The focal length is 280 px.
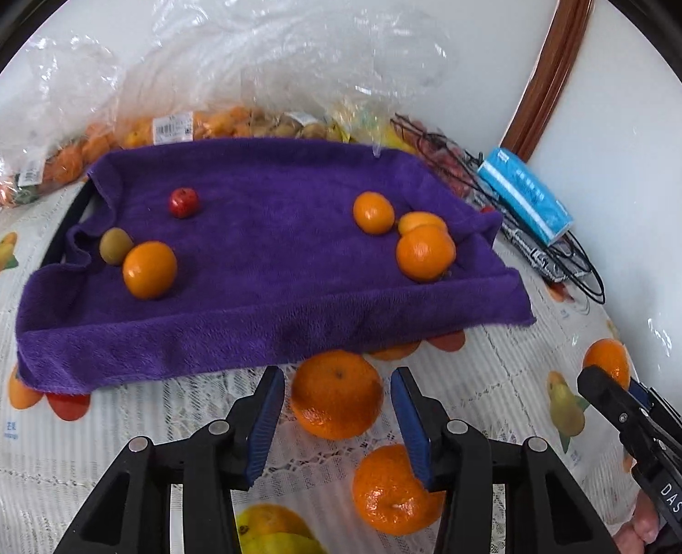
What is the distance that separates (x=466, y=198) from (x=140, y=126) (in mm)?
422

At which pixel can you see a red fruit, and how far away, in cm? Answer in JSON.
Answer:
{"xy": [183, 201], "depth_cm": 18.2}

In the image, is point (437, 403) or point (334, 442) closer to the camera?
point (437, 403)

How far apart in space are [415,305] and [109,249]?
0.19 metres

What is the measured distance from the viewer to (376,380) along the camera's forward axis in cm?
11.8

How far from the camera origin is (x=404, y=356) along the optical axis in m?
0.17

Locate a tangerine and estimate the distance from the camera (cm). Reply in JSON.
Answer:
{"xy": [336, 398], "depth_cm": 10.7}

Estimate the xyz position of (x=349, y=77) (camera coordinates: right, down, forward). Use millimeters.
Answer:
(8, -192, 221)

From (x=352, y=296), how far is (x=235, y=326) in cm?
5.6

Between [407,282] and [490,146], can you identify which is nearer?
[407,282]

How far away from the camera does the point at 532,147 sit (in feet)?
1.61

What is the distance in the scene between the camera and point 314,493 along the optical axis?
0.10m

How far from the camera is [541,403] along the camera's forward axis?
0.16 metres

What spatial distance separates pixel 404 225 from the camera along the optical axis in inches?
8.85

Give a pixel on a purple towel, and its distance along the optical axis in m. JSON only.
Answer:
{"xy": [268, 277], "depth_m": 0.173}

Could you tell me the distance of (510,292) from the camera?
0.19 meters

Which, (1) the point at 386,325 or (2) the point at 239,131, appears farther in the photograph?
(2) the point at 239,131

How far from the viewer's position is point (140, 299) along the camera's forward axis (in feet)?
0.45

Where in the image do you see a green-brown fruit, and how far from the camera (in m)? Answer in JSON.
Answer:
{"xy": [115, 244], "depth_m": 0.137}

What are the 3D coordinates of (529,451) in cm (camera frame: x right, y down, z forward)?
(5.5, 4.8, 5.6)

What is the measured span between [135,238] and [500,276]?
27.0 cm
